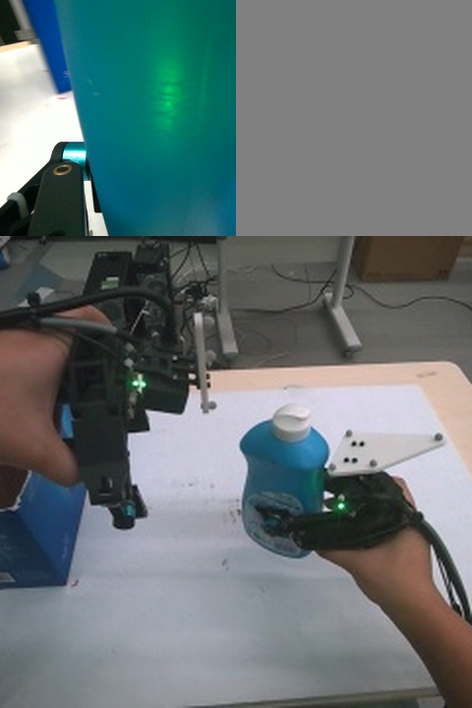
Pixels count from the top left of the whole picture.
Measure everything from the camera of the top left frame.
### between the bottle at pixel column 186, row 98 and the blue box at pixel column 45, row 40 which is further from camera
The blue box is farther.

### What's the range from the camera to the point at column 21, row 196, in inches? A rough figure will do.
It's about 3 in away.

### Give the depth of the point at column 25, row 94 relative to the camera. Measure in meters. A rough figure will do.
Its depth is about 0.36 m.

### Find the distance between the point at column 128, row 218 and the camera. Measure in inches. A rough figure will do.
I'd estimate 3 in.

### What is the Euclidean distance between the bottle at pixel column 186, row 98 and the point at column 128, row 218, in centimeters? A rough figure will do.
About 5 cm apart.

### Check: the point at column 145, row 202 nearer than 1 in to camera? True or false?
false

